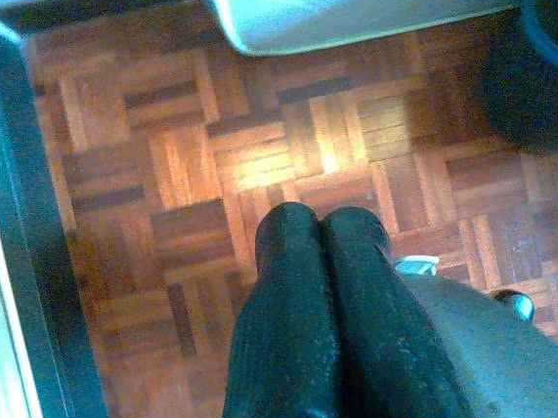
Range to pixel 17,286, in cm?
53.8 centimetres
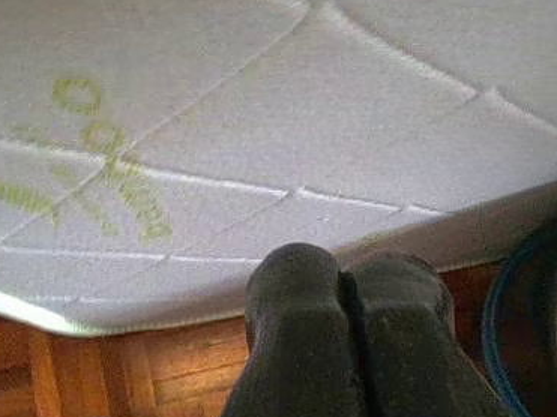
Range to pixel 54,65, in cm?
14.9 centimetres
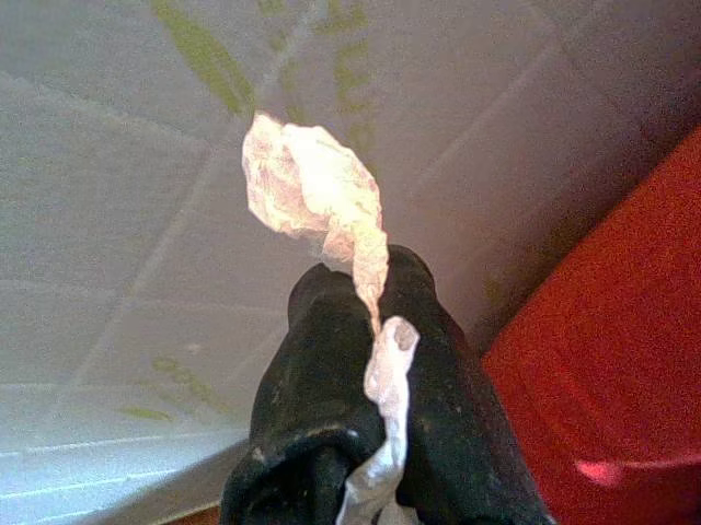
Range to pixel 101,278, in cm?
20.6 centimetres
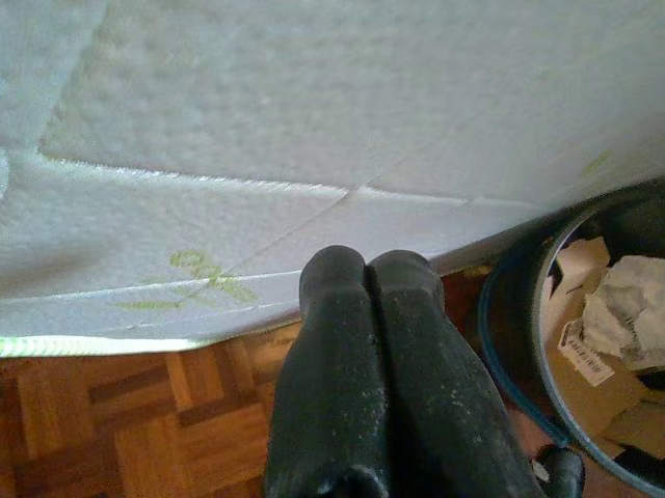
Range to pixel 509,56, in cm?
11.3 centimetres
